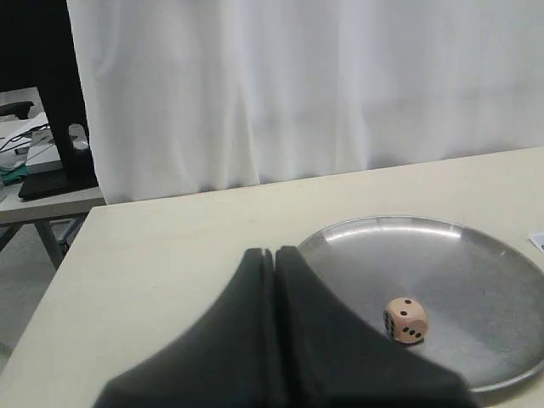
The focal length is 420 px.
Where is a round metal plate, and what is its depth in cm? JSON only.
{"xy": [477, 271], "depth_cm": 44.8}
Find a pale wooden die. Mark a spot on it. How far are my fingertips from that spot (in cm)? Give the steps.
Where the fingertips would meet: pixel (276, 296), depth ≈ 12.0 cm
Pale wooden die: pixel (405, 320), depth ≈ 35.6 cm
Forward = object depth - fingertip depth = 35.6 - 12.0 = 23.6 cm
Right of the fingertips ≈ 11.3 cm
Down from the fingertips ≈ 8.2 cm
Distance = √(forward² + right² + down²) = √(23.6² + 11.3² + 8.2²) = 27.4 cm
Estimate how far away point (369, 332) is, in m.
0.07
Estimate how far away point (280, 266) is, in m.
0.10
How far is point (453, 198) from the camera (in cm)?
60.8
